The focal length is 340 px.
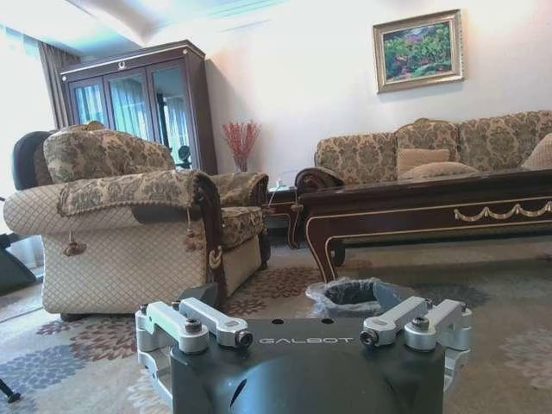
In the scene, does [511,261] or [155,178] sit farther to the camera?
[511,261]

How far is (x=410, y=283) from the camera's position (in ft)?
5.59

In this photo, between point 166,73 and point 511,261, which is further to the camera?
point 166,73

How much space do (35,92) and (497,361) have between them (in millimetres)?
4429

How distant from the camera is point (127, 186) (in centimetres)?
135.6

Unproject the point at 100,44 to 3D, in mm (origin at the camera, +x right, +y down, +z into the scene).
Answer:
(-1965, -1860, 3741)

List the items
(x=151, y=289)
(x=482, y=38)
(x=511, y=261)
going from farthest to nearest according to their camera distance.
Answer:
(x=482, y=38)
(x=511, y=261)
(x=151, y=289)

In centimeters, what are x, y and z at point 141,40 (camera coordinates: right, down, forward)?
(-155.0, -195.3, 383.3)

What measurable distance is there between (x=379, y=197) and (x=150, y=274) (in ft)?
3.46

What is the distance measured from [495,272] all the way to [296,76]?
2678 mm

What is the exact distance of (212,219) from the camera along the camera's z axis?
1.52 meters

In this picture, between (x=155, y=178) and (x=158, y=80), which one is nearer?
(x=155, y=178)

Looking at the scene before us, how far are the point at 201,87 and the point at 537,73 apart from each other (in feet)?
10.55

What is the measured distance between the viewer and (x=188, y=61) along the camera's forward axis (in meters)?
3.38

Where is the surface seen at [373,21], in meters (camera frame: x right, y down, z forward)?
(0.953, -1.877, 3.333)

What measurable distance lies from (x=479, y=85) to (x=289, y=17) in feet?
6.55

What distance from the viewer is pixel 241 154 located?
358.8 cm

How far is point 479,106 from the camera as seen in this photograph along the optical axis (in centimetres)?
318.8

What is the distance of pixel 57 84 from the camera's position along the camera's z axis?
3745mm

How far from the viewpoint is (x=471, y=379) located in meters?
0.89

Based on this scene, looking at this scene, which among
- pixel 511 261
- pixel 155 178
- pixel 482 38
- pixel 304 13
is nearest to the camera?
pixel 155 178

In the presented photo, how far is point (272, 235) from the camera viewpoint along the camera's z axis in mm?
3595

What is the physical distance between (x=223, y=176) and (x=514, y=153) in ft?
7.96
